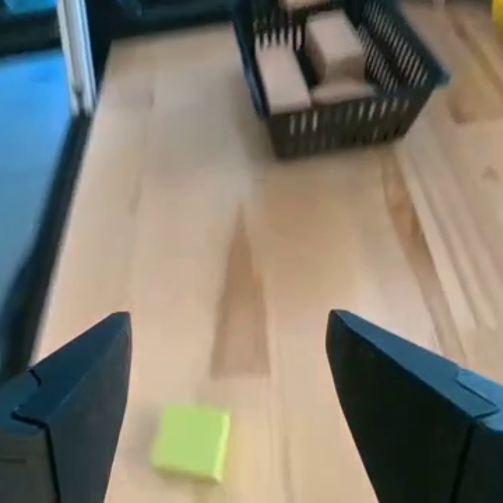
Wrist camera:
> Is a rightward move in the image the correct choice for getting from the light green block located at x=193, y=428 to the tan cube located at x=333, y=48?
yes
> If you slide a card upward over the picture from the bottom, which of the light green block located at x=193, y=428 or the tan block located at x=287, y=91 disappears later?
the tan block
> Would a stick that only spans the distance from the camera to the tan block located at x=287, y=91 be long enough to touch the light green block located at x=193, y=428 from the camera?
yes
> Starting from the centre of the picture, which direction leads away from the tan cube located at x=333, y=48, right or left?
left
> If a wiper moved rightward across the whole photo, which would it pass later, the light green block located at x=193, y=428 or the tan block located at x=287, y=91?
the tan block
